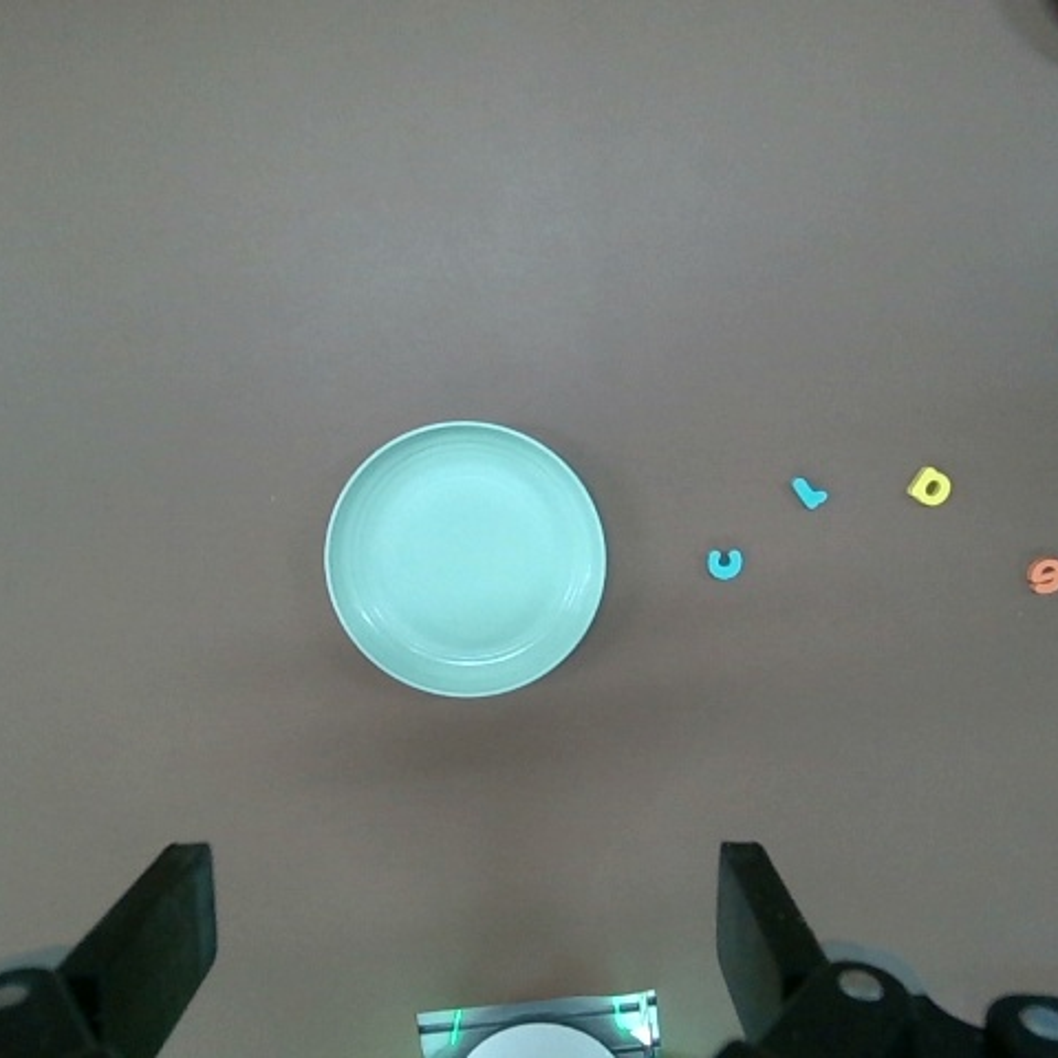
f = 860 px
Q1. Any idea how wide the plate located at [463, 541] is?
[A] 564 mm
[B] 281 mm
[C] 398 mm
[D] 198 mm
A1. D

